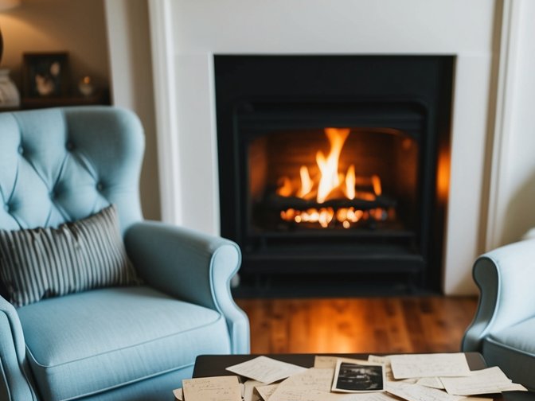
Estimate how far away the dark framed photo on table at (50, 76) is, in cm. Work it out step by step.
Edge pixels: (45, 52), (45, 100)
True span ≈ 20.9 cm
Span in pixels = 100 − 52 = 48 px
Focal length ≈ 820 px
Depth = focal length × true span ÷ span in pixels = 820 × 20.9 ÷ 48 = 357.0 cm
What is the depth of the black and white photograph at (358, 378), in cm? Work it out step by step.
Edge pixels: (333, 377), (384, 377)
True span ≈ 12.0 cm
Span in pixels = 384 − 333 = 51 px
Depth = focal length × true span ÷ span in pixels = 820 × 12.0 ÷ 51 = 192.9 cm
